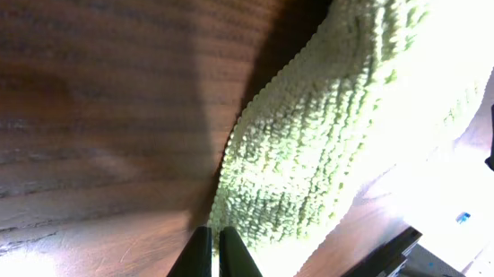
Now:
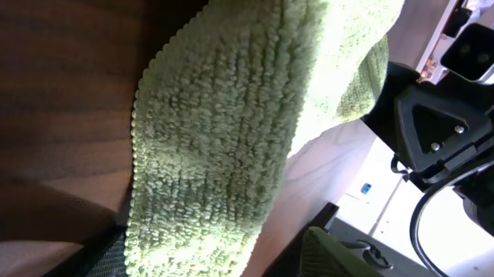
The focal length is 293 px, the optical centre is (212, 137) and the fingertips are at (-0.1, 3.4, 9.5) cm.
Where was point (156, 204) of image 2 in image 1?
[233, 219]
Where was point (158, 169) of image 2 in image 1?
[240, 187]
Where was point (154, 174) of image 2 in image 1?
[235, 191]
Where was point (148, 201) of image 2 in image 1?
[226, 215]
